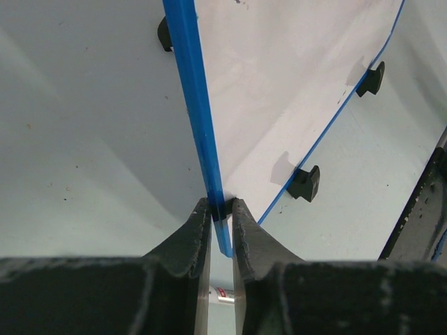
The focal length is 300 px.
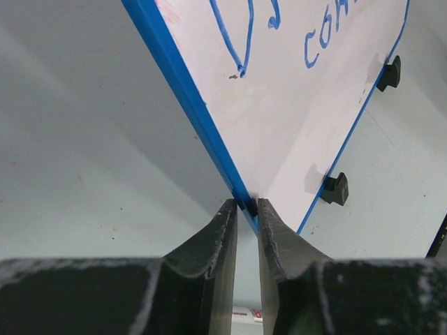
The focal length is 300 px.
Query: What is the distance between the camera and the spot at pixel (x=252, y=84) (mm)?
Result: ~114 millimetres
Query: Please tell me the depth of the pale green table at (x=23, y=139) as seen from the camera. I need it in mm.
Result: ~205 millimetres
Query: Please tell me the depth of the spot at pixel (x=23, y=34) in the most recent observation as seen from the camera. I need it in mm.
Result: ~220 millimetres
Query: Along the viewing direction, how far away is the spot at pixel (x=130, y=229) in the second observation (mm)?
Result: ~210 millimetres
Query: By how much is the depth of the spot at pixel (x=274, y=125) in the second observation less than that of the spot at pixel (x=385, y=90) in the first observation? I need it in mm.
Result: 206 millimetres
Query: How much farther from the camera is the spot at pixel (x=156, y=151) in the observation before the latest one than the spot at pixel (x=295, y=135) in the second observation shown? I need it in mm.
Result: 40 millimetres
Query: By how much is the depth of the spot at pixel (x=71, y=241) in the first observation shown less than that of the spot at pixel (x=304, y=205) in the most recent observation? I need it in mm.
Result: 47 millimetres
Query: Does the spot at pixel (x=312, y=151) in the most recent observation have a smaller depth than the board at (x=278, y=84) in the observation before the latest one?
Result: no
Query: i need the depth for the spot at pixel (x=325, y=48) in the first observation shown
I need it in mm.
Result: ~175 millimetres
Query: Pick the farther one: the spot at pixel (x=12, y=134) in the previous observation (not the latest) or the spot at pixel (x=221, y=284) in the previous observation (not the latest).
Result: the spot at pixel (x=221, y=284) in the previous observation (not the latest)
